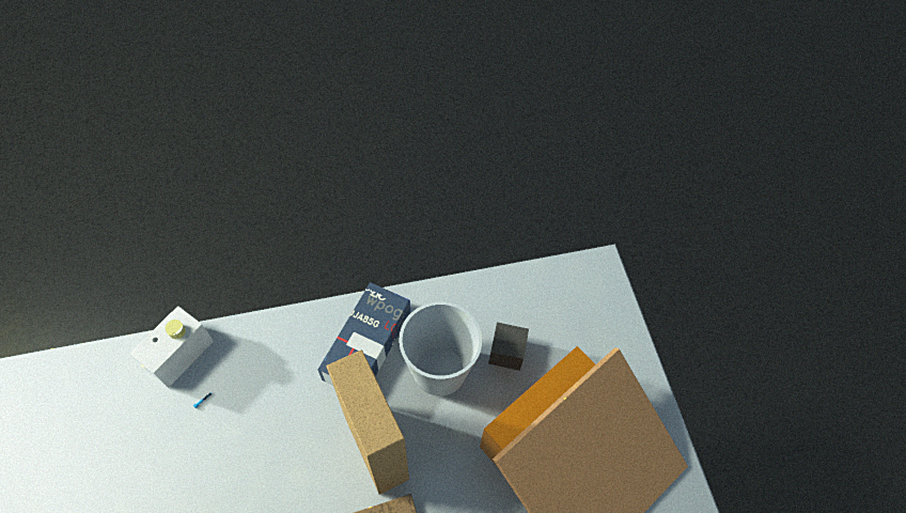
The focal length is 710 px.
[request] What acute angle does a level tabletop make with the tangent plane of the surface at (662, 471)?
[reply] 36°
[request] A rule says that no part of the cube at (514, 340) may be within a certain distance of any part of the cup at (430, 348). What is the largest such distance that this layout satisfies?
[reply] 20 millimetres
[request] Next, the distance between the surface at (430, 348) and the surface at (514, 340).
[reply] 92 millimetres
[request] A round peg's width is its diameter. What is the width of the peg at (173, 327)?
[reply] 17 millimetres
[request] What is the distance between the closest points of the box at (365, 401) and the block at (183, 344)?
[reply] 169 millimetres
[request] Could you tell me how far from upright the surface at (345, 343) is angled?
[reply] 90°
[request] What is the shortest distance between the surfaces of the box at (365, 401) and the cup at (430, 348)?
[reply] 37 millimetres
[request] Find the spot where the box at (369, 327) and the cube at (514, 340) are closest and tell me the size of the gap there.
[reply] 95 millimetres
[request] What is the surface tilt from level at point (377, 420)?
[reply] 0°
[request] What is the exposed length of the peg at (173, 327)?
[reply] 11 millimetres
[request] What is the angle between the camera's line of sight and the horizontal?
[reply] 61°
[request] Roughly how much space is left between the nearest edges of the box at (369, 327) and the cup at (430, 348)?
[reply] 25 millimetres
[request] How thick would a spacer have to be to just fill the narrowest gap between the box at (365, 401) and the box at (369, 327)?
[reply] 10 millimetres
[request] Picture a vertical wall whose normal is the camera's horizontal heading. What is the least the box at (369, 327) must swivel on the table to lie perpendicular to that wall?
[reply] 22°
